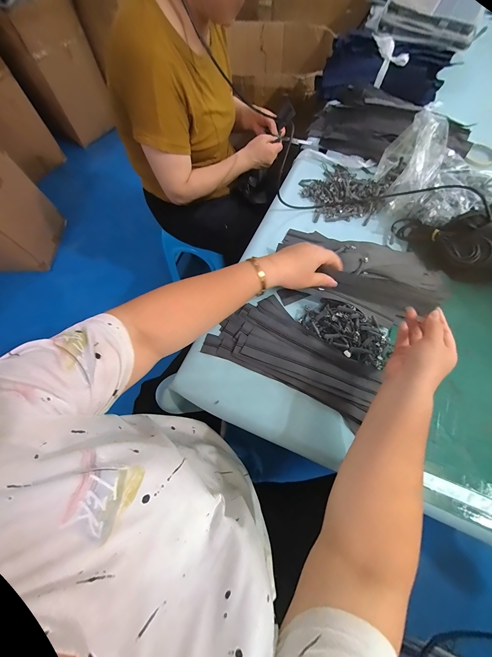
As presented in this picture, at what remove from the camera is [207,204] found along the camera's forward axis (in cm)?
79.5

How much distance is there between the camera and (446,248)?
1.626 feet

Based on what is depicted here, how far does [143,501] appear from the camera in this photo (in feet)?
0.72

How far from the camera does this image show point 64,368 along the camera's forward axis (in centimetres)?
23.3

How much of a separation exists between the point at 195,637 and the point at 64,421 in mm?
192

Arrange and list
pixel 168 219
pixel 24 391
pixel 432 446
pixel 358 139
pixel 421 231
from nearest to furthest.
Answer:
pixel 24 391 < pixel 432 446 < pixel 421 231 < pixel 358 139 < pixel 168 219

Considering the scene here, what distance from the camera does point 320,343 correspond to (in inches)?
17.51

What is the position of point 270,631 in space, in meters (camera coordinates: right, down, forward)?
(0.020, 0.252, 0.206)

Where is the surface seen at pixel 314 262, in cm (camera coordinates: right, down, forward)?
(9.9, -9.7, 36.3)

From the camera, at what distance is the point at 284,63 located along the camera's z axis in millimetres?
1245

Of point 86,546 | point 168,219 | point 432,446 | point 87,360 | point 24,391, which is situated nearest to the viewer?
point 86,546

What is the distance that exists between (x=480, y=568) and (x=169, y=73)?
5.617ft

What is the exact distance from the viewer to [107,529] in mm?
192

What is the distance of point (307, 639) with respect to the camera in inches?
8.05

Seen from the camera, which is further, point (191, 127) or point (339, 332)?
point (191, 127)

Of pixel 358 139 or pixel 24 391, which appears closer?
pixel 24 391

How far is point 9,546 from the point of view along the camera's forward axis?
15.0cm

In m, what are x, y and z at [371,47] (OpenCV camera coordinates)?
(0.365, -0.820, 0.725)

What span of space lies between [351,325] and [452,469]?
0.841 feet

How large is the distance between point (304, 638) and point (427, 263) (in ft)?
1.99

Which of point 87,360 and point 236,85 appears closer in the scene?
point 87,360

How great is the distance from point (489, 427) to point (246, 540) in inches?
16.43

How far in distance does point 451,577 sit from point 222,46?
183.4 centimetres
